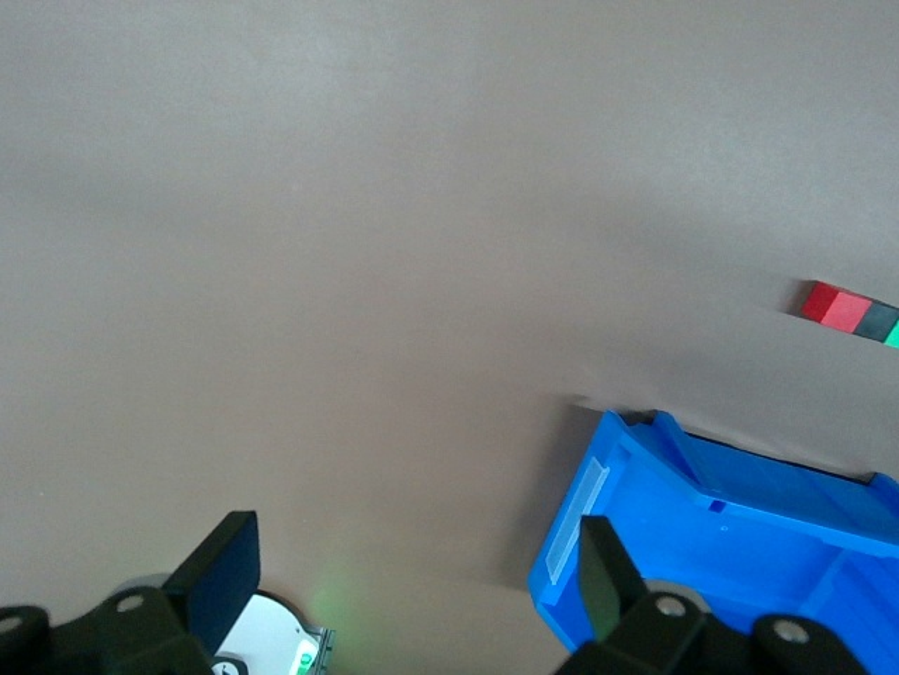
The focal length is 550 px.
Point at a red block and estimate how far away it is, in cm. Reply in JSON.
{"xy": [832, 305], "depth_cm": 49.3}
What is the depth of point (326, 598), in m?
0.678
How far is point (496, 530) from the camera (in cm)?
62.9
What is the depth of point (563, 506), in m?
0.581
